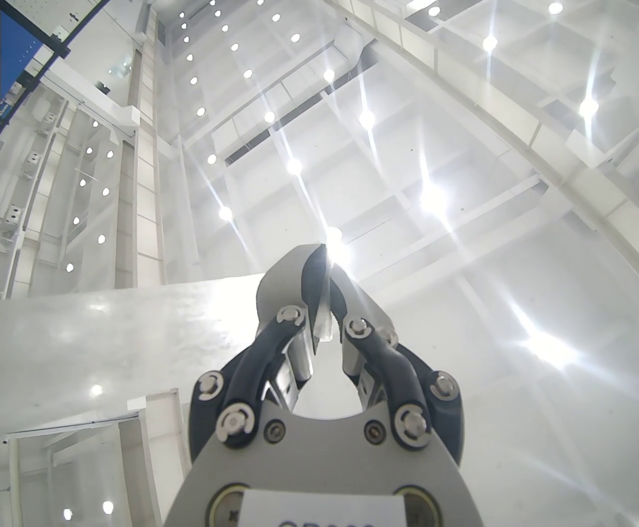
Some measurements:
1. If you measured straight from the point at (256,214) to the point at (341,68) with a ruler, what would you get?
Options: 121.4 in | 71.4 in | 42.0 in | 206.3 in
206.3 in
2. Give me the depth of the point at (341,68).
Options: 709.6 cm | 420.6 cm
709.6 cm
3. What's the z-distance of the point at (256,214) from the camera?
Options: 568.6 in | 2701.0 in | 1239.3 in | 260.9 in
260.9 in
